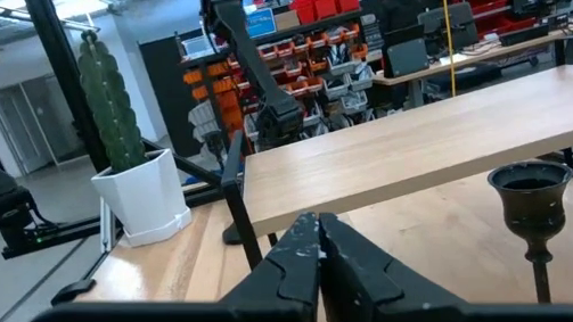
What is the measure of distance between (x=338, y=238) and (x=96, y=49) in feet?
2.112

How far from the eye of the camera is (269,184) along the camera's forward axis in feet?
1.083

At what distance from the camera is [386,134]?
381 mm

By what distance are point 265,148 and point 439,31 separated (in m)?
2.570

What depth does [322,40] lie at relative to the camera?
2.349 meters

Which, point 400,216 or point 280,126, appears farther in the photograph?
point 280,126

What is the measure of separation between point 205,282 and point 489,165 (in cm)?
36.9

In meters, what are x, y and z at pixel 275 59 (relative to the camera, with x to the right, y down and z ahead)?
(-0.072, -0.636, 2.332)

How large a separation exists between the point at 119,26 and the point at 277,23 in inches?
118.51

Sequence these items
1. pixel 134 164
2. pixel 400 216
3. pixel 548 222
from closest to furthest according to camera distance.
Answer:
pixel 548 222, pixel 400 216, pixel 134 164

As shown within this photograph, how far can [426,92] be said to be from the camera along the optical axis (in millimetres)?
2664

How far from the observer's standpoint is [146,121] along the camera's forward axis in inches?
188.27

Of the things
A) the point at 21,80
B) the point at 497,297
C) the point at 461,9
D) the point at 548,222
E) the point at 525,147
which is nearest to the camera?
the point at 548,222

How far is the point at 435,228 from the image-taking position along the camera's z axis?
464mm

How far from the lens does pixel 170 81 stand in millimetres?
4574

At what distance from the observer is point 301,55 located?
2.400 metres

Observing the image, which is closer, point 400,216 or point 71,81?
point 400,216

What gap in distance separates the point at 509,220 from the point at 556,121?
0.173 m

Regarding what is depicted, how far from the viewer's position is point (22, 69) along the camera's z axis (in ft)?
14.063

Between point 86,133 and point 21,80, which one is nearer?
point 86,133

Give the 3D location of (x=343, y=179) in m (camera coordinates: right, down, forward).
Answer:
(0.045, 0.015, 0.295)

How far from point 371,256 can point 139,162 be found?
635mm

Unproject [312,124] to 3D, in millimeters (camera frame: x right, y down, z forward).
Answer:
(171, -238, 2438)
